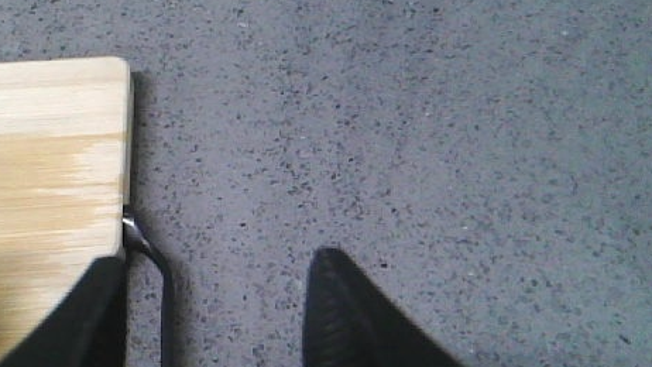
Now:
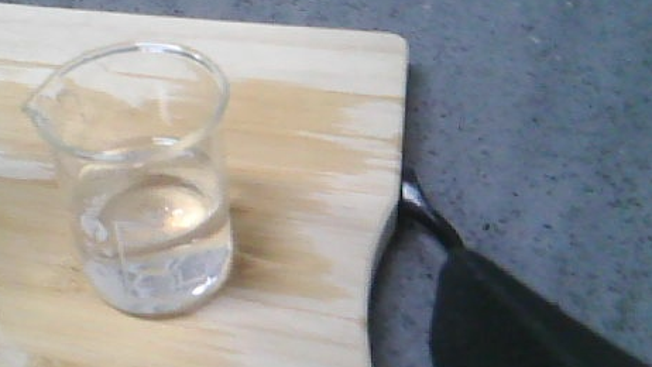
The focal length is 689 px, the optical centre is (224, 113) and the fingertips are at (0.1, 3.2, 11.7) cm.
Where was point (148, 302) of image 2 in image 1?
out of view
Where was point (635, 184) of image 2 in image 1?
[309, 168]
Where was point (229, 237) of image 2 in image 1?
out of view
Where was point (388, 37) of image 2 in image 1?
[113, 61]
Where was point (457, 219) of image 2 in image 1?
[176, 234]
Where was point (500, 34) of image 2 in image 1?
[215, 23]
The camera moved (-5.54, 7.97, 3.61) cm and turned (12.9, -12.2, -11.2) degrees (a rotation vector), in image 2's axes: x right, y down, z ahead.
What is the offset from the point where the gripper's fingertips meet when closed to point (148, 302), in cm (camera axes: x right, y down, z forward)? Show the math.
Same point in image 1: out of view, so can't triangulate
Estimated depth ≈ 18.5 cm
Right of the camera = (x - centre x) × depth / focal length = (148 - 224) × 18.5 / 689 = -2.0 cm
Down from the camera = (y - centre y) × depth / focal length = (302 - 113) × 18.5 / 689 = 5.1 cm
Offset = (right, down, depth) - fingertips = (-2.0, 5.1, 18.5) - (0.1, 3.2, 11.7) = (-2.1, 1.9, 6.8) cm
Would the fingertips close on that exact spot? no
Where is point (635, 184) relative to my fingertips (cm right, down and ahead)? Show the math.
Same point in image 1: (309, 168)
Lens distortion: small
With the camera's turn undone = (309, 168) rotated by (-12.9, 12.2, 11.2) degrees = (442, 369)
Disparity in x = 442 - 635 = -193 px
Pixels from centre = 442 - 224 = 218 px
Depth = (focal length × move right - pixels from centre × move ahead) / disparity = (689 × (-5.54) - 218 × 3.61) / (-193) = (-3817.06 - 786.98) / (-193) = -4604.04 / (-193) = 23.9 cm
Right of the camera ≈ 14.1 cm
Down from the camera ≈ 2.4 cm
Offset = (right, down, depth) - fingertips = (14.1, 2.4, 23.9) - (0.1, 3.2, 11.7) = (14.0, -0.8, 12.2) cm
Would the fingertips close on that exact spot? no
